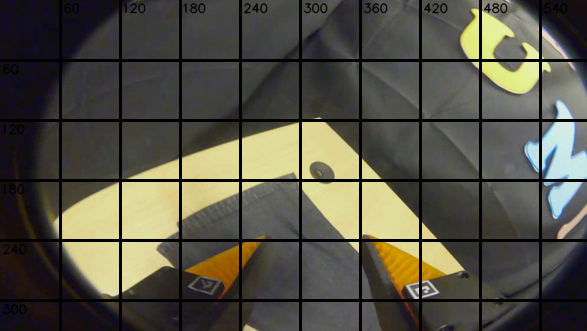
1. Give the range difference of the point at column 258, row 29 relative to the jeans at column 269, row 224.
256 millimetres
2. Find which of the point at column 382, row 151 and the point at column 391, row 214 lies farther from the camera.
The point at column 382, row 151
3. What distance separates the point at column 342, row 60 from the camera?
682 millimetres
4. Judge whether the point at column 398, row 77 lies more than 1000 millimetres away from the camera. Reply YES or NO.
NO
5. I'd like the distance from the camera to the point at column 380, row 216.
377 millimetres
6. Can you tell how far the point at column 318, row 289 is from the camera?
232 millimetres
